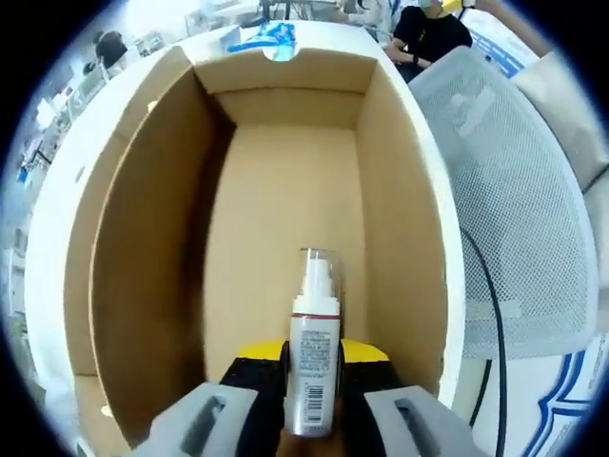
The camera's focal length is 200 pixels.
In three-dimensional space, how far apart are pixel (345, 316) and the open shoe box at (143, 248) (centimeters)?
14.6 cm
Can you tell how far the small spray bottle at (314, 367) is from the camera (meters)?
0.092 m
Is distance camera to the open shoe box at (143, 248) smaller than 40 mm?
Nope
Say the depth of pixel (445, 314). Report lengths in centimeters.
6.1 cm
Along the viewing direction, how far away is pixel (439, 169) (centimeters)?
19.0 cm
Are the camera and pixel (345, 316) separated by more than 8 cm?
Yep
